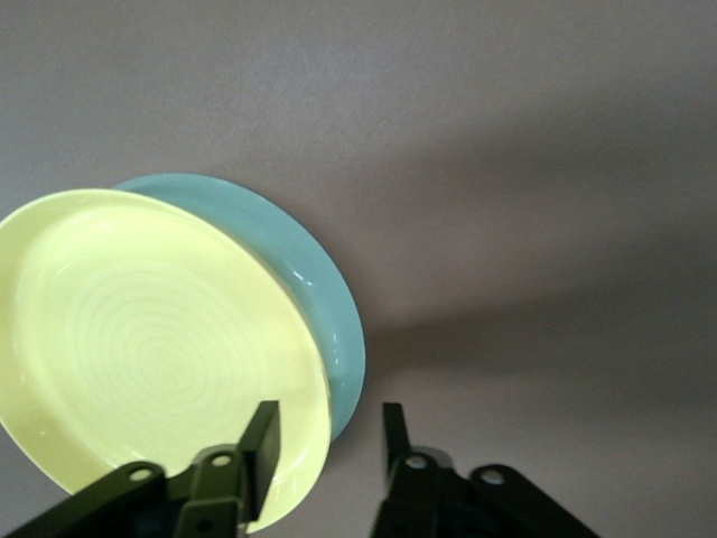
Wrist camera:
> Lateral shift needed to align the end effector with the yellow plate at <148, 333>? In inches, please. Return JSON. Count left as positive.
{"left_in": 3.9}
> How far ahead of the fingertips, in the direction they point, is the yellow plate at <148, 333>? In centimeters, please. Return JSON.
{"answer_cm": 6.4}
